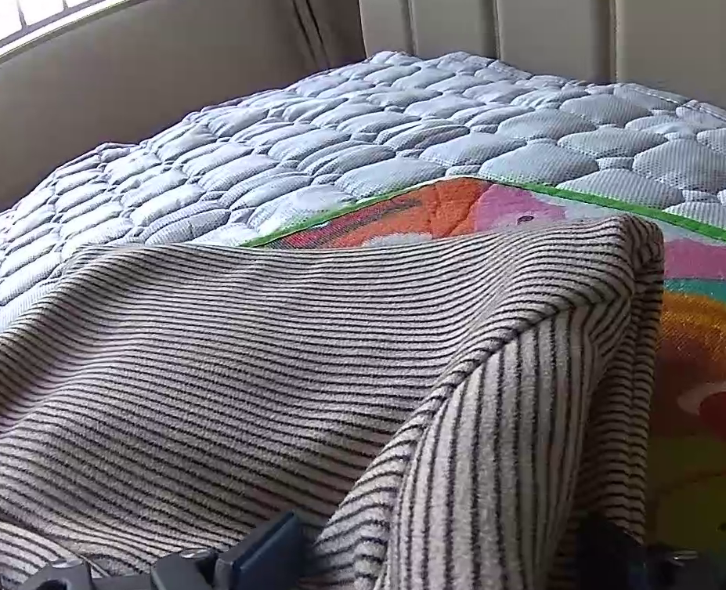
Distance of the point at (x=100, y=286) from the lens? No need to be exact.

9 inches.

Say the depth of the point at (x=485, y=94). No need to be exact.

22 inches.

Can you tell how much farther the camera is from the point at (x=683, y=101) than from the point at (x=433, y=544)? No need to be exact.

15 inches.

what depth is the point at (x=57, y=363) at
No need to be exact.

8 inches.

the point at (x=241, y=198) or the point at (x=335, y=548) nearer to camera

The point at (x=335, y=548).

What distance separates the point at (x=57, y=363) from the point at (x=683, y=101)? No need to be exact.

21 inches.

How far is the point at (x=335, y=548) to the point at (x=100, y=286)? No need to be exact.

6 inches.

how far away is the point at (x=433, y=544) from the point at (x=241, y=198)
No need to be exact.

16 inches.

